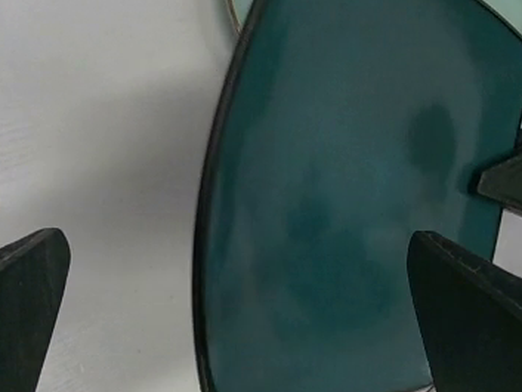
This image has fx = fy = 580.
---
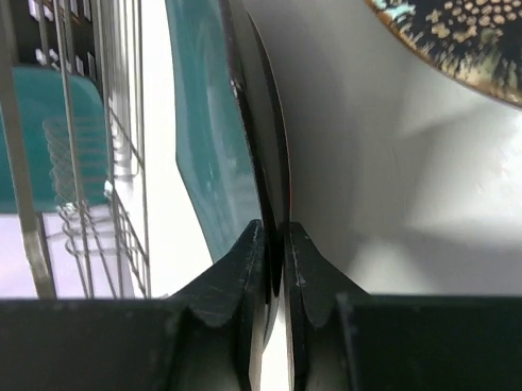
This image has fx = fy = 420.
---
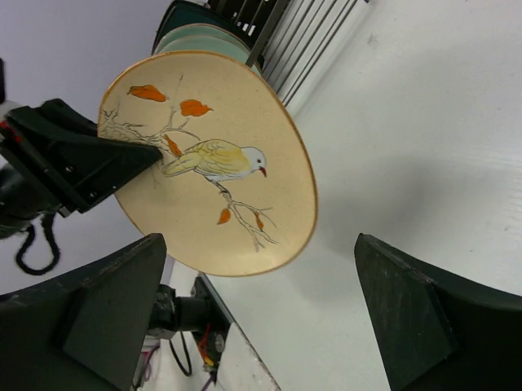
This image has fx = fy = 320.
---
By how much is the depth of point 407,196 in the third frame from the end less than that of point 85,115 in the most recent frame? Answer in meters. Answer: 0.47
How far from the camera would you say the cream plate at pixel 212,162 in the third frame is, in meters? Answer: 0.26
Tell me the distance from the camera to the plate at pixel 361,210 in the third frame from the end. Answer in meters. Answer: 0.21
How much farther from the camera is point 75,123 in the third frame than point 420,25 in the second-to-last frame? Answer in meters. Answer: 0.20
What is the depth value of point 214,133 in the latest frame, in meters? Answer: 0.25
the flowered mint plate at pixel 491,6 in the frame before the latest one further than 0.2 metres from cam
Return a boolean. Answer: false
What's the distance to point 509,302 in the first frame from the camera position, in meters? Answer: 0.09
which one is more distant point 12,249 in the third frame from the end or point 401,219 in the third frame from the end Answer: point 401,219 in the third frame from the end
